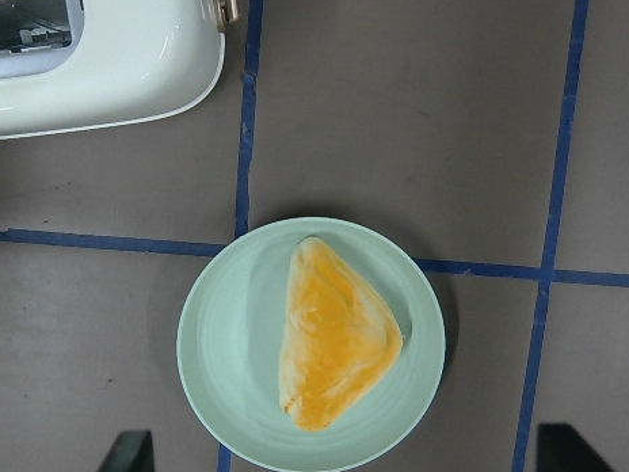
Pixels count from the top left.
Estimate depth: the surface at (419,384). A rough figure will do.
491 millimeters
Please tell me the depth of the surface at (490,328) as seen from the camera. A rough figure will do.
501 millimeters
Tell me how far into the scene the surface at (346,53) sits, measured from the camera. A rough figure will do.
457 millimeters
